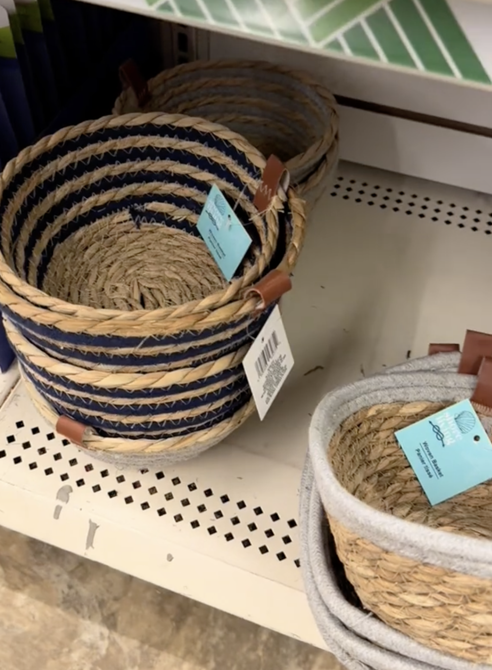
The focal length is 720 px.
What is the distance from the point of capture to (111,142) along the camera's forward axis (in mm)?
756

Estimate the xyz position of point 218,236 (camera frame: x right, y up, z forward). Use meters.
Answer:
(-0.03, 0.10, 0.77)

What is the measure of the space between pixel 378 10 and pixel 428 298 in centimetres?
53

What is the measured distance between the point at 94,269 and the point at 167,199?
12 cm

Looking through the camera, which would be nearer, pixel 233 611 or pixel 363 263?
pixel 233 611

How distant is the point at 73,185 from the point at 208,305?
0.98 feet

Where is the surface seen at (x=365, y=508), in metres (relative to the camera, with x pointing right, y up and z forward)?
(0.08, -0.12, 0.49)

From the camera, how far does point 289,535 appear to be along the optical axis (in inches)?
28.6

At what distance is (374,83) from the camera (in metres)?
0.96

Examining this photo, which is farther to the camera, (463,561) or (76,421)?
(76,421)

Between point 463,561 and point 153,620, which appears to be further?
point 153,620

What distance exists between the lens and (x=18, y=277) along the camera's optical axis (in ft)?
1.92

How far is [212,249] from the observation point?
2.59 feet

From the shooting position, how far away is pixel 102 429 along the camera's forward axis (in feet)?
2.14

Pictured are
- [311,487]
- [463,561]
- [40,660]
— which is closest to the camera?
[463,561]

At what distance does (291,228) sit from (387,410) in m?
0.19

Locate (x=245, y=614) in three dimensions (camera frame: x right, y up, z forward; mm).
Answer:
(0, -275, 710)

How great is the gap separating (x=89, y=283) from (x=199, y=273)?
0.12m

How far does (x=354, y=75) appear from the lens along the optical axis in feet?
3.16

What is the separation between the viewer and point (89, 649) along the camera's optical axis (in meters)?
0.77

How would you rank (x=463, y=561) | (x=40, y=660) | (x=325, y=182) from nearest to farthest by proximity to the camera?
(x=463, y=561)
(x=40, y=660)
(x=325, y=182)

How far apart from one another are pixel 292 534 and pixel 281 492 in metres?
0.05

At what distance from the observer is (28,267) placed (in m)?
0.73
